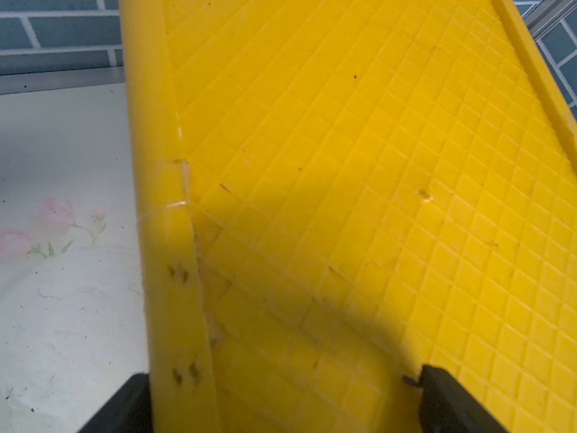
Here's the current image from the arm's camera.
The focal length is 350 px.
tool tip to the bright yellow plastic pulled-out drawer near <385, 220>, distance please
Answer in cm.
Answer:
5.2
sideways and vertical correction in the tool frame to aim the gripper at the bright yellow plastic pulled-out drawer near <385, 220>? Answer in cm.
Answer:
right: 3.2 and up: 2.6
